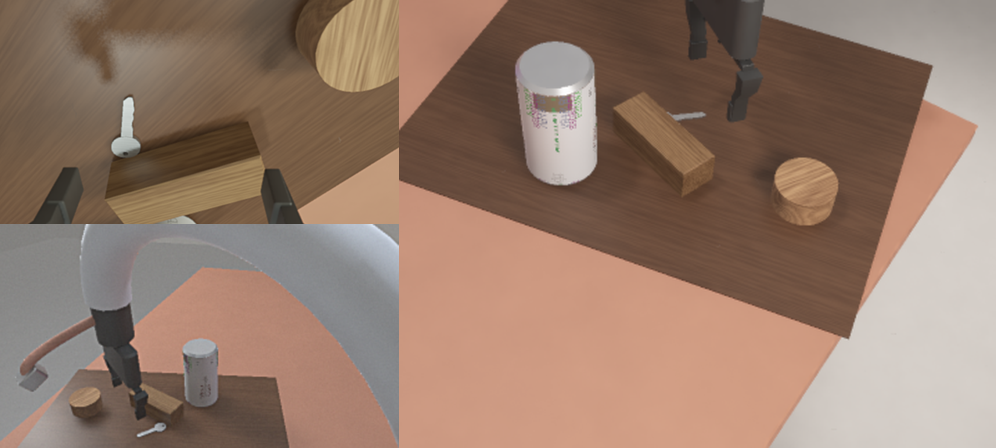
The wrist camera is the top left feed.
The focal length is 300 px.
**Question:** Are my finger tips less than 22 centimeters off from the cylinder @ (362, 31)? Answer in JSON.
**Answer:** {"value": true}

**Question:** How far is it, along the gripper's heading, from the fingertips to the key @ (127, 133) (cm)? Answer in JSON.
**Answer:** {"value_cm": 6.0}

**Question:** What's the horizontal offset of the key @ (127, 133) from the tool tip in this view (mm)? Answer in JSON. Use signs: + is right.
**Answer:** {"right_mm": -35}

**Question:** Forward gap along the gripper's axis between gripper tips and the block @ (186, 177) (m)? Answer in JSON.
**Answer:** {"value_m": 0.033}

